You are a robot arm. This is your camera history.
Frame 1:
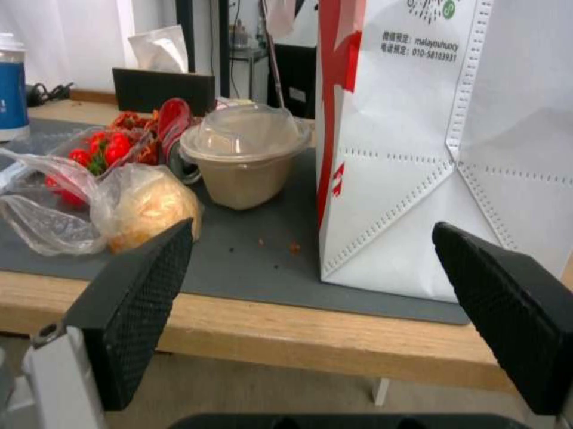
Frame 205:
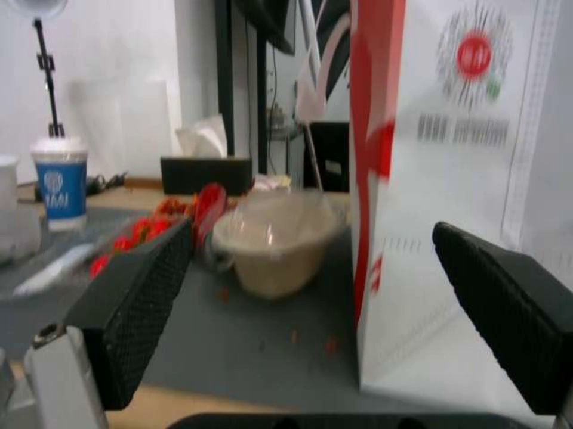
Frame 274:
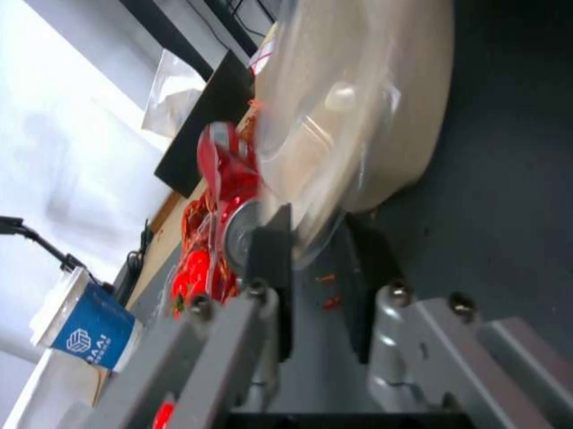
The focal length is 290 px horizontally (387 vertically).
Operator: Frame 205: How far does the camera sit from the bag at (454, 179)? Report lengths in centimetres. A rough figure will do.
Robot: 18 cm
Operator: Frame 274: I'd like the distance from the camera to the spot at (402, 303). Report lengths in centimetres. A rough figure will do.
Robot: 9 cm
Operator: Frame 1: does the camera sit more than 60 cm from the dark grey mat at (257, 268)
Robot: No
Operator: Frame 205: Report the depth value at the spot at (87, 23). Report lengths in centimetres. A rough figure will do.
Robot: 84 cm
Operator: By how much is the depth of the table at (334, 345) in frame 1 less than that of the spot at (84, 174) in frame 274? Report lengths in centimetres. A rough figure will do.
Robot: 48 cm
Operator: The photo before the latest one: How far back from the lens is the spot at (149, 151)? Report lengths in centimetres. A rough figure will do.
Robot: 85 cm
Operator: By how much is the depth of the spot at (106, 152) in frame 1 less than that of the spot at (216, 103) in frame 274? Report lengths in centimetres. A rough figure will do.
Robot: 13 cm
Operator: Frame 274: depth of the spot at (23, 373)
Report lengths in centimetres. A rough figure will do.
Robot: 101 cm
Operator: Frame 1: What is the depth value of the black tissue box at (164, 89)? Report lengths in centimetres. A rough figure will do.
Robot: 72 cm
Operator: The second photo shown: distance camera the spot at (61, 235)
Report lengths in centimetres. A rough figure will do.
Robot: 53 cm
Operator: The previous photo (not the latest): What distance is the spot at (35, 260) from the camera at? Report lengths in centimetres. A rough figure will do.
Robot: 43 cm
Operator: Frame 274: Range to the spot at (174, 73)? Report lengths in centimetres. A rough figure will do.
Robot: 55 cm
